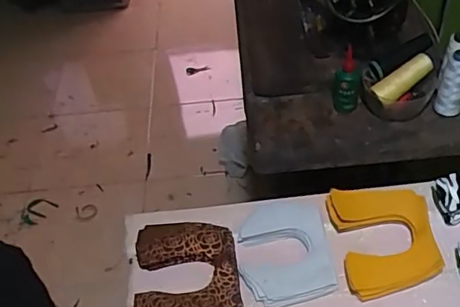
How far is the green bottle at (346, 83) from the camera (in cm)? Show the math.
Edges: (350, 45), (342, 113)
Real span ≈ 11.6 cm
Span in pixels = √((350 - 342)² + (113 - 45)²) = 68 px
Focal length ≈ 530 px
Depth = focal length · real span / span in pixels = 530 · 11.6 / 68 = 90.4 cm
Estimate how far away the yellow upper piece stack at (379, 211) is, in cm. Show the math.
Edges: (364, 189), (393, 293)
Real span ≈ 14.5 cm
Span in pixels = √((393 - 364)² + (293 - 189)²) = 108 px
Depth = focal length · real span / span in pixels = 530 · 14.5 / 108 = 71.2 cm
